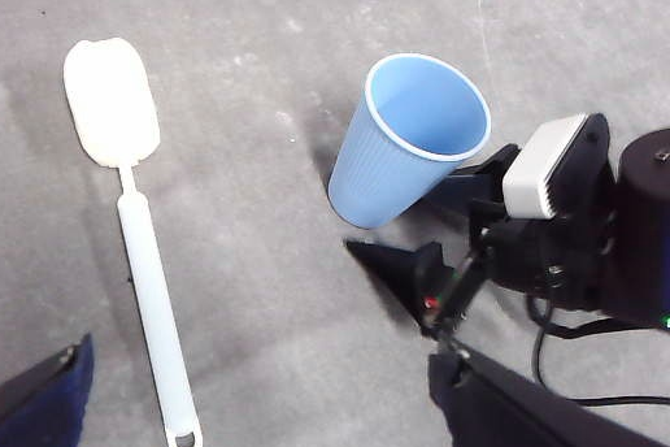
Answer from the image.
From the viewpoint of someone looking back toward the camera, is the handle on their right or left? right
Treated as a south-up map, would the handle lie to the south of the cup? no
Suppose the image is rotated 180 degrees. Which of the cup or the handle would end up nearer the bottom edge? the cup
After turning this image a quarter turn clockwise, is the handle below or above the cup? above
